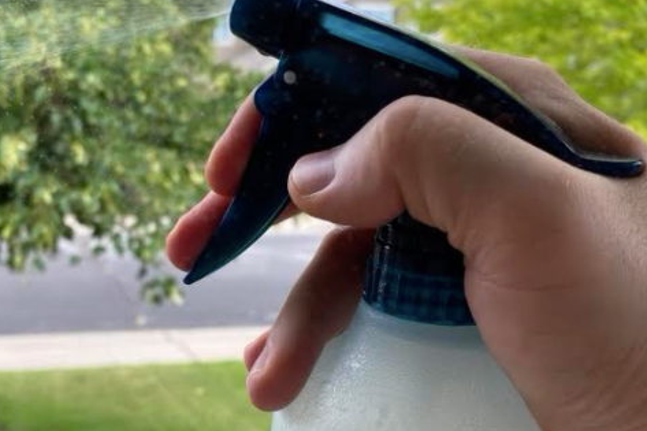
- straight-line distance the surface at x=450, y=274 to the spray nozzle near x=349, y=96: 5.7 cm
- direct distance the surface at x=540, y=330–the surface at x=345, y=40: 9.0 cm
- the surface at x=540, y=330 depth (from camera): 31.4 cm
